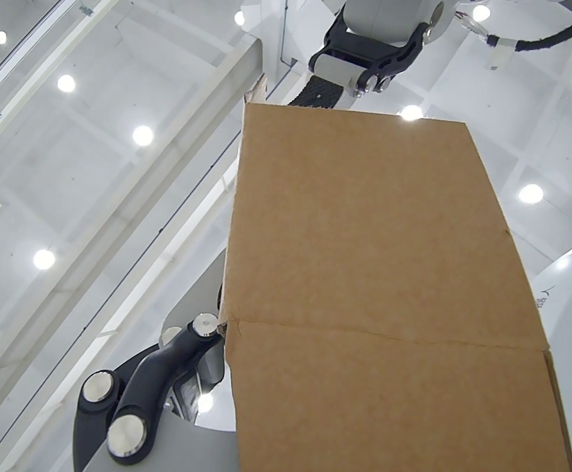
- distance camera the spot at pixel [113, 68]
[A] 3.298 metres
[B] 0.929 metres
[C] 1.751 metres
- [A]
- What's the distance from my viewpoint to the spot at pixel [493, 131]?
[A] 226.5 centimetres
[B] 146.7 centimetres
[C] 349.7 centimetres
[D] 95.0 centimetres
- [C]
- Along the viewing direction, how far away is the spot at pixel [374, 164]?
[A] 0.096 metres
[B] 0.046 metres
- [A]
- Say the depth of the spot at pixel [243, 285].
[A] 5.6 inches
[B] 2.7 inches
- [B]
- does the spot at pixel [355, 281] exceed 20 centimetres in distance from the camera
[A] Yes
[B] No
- [B]
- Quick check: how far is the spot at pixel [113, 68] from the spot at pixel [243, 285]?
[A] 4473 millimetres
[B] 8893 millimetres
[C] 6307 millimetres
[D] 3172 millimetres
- [A]
